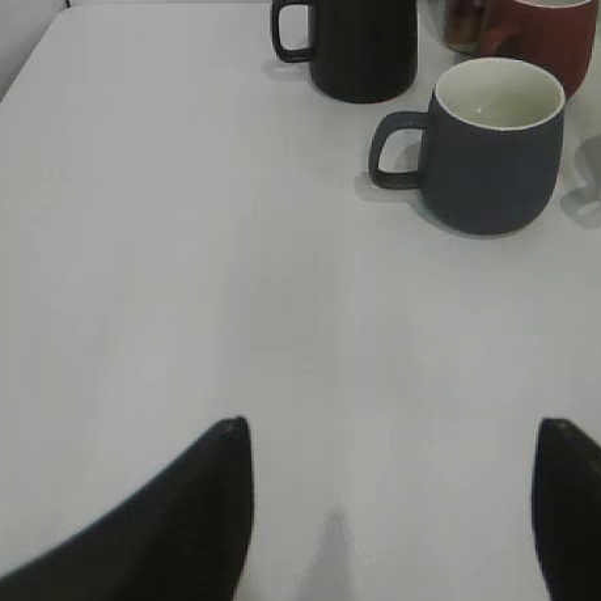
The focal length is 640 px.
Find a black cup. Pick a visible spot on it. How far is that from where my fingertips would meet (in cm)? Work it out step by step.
Where the fingertips would meet: at (388, 462), depth ≈ 12.0 cm
Black cup: at (359, 55), depth ≈ 49.4 cm
Forward = object depth − fingertip depth = 49.4 − 12.0 = 37.4 cm
Right of the fingertips ≈ -1.5 cm
Down from the fingertips ≈ -21.3 cm
Distance = √(forward² + right² + down²) = √(37.4² + (-1.5)² + (-21.3)²) = 43.1 cm
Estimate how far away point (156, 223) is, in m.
0.423
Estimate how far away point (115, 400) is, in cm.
33.3
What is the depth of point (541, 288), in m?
0.386
